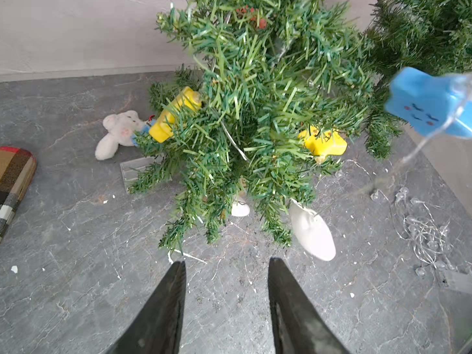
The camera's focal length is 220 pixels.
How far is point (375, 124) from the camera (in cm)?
44.5
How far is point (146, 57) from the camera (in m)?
0.528
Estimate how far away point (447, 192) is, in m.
0.594
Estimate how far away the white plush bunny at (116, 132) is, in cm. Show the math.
Actual span ≈ 6.2 cm
Edge pixels: (108, 115), (124, 146)
Apparent span = sqrt((124 - 108)^2 + (146 - 115)^2) = 35 px
Depth = focal length * actual span / apparent span = 220 * 6.2 / 35 = 39.0 cm
